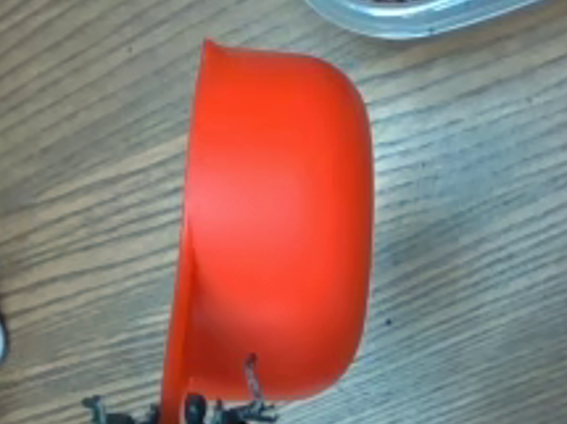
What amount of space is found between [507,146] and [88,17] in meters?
0.19

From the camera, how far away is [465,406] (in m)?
0.34

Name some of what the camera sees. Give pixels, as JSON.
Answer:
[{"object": "orange scoop", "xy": [272, 243]}]

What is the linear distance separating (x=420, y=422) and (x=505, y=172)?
10.1 centimetres

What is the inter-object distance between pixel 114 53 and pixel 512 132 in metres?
0.17

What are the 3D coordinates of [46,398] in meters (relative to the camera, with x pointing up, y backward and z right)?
(-0.081, -0.368, -0.103)

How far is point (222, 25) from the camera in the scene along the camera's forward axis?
364 mm

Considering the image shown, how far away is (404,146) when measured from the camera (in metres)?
0.35

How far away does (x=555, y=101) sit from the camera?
336mm

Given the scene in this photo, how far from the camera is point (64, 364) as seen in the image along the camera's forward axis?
368mm

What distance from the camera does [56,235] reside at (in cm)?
37.2

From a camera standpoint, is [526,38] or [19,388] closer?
[526,38]

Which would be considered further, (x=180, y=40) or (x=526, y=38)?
(x=180, y=40)

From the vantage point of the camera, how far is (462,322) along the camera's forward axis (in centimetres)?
33.7

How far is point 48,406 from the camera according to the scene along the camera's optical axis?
368 mm

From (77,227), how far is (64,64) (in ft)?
0.24

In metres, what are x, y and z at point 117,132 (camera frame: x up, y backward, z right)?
(0.035, -0.370, -0.073)
